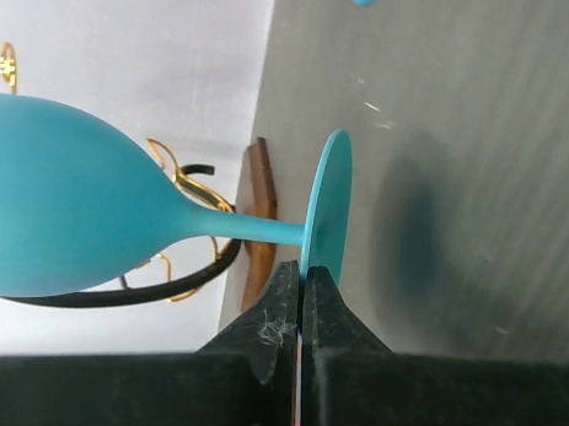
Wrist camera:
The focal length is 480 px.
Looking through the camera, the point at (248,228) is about 17.3 centimetres away.
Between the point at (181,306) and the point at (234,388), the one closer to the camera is the point at (234,388).
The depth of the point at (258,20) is 62.9 centimetres.
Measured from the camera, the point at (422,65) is 16.4 centimetres away.
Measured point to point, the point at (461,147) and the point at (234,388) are 11.5 centimetres apart.
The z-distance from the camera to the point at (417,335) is 14.8 centimetres.
